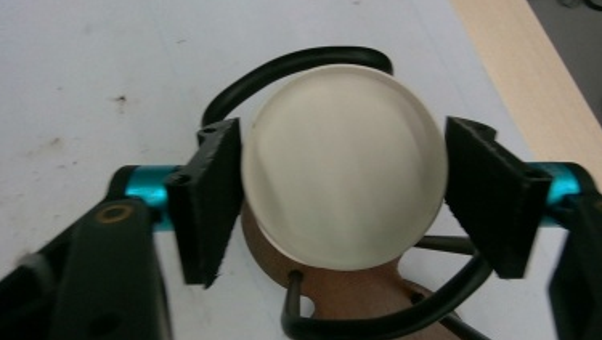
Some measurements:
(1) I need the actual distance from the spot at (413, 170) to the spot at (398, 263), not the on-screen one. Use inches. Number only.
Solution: 5.7
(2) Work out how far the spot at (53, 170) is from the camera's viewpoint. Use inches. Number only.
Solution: 9.2
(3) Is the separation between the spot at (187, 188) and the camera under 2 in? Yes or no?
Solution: no
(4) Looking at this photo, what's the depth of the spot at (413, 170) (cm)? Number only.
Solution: 9.4
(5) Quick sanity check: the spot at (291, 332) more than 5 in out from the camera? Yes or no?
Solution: no
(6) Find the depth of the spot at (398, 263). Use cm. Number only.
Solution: 22.1
